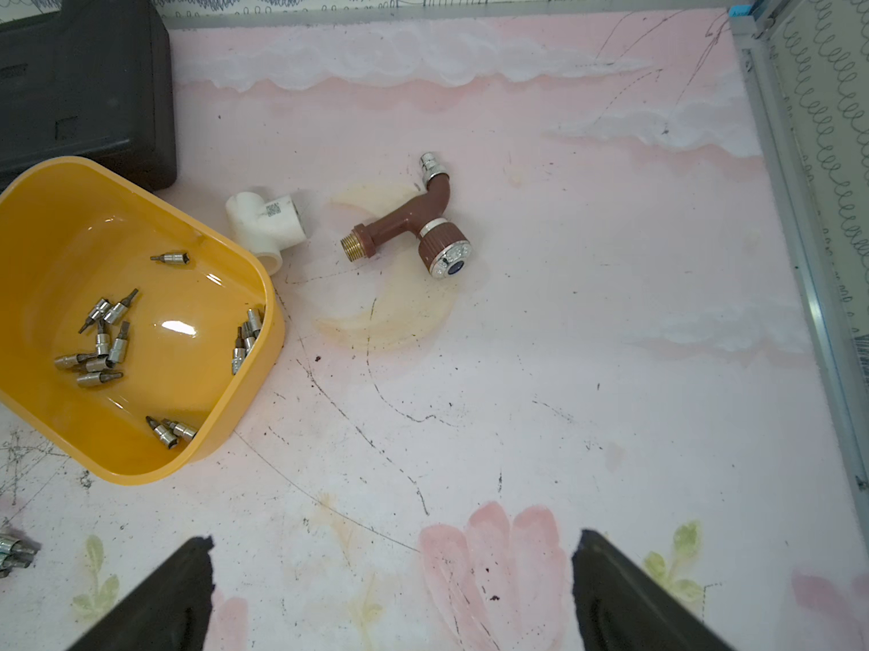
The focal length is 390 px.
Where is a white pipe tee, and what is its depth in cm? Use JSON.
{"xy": [267, 224], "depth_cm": 31.1}
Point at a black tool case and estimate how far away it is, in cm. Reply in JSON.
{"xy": [17, 101], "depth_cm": 32.0}
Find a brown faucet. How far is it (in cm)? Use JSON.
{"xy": [412, 223], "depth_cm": 32.0}
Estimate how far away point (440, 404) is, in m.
0.303
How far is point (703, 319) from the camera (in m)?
0.308
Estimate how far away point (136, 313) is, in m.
0.333
